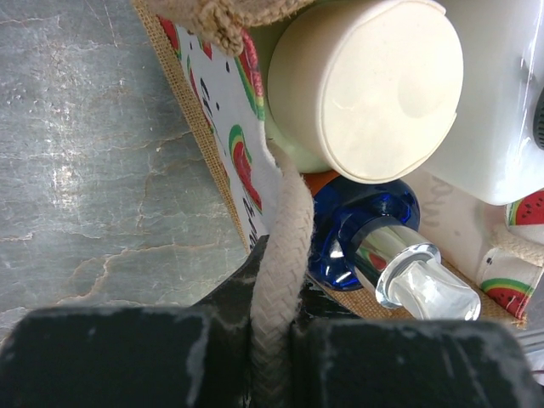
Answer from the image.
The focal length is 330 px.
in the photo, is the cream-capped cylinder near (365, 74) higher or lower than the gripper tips Higher.
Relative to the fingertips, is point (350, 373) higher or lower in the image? Lower.
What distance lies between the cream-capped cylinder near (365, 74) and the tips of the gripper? Roughly 90 mm.
